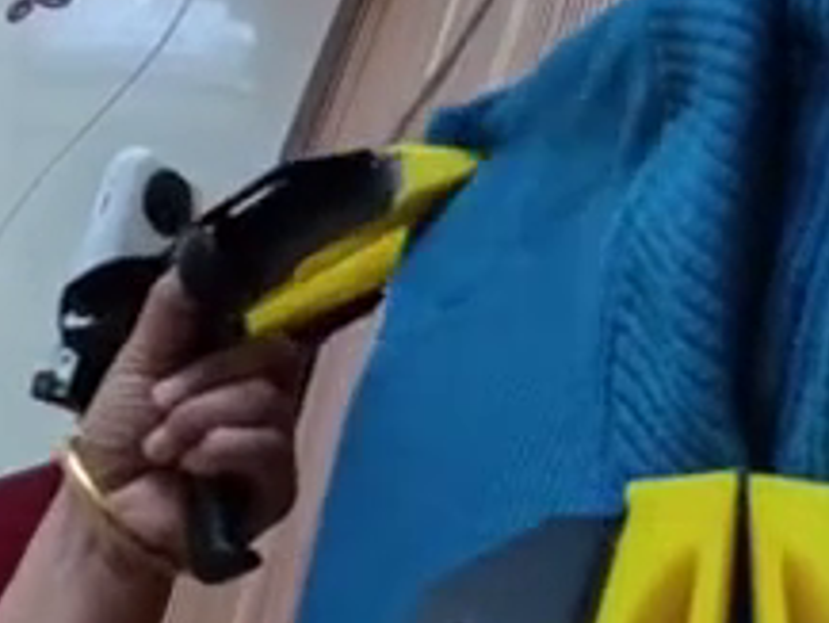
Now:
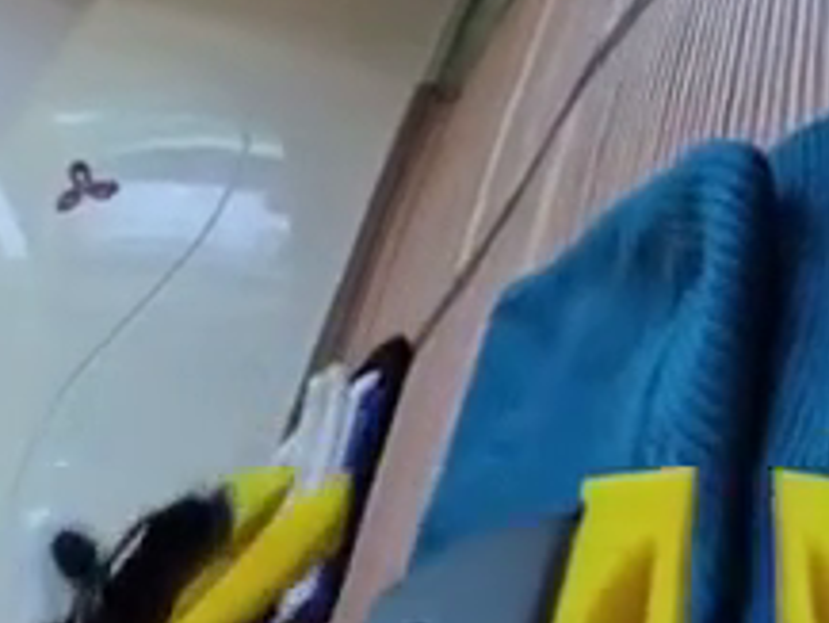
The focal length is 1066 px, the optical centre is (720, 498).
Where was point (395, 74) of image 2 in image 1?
out of view
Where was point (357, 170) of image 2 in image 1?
out of view
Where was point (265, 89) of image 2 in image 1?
out of view
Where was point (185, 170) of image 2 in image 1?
out of view
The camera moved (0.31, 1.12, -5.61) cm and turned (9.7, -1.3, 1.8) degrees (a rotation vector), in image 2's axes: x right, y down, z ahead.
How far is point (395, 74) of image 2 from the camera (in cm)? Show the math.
Match in image 1: out of view, so can't triangulate
Depth ~ 182.5 cm
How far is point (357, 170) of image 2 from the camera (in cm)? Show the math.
Match in image 1: out of view, so can't triangulate
Depth ~ 171.6 cm
